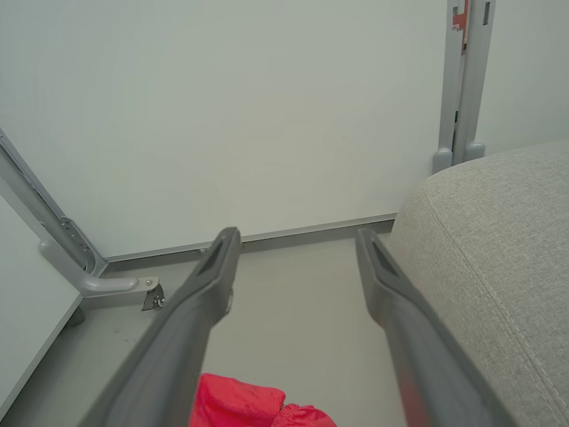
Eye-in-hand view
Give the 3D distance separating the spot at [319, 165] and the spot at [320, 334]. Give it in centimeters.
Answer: Around 36.5cm, point to point.
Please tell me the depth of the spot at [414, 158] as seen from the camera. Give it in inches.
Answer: 25.5in from the camera.
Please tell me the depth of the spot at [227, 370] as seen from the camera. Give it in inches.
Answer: It's roughly 23.0in from the lens.
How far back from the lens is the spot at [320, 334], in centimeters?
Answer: About 60.2cm from the camera.
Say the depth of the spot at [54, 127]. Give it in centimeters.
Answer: I'd estimate 63.2cm.
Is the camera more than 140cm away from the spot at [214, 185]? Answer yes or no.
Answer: no
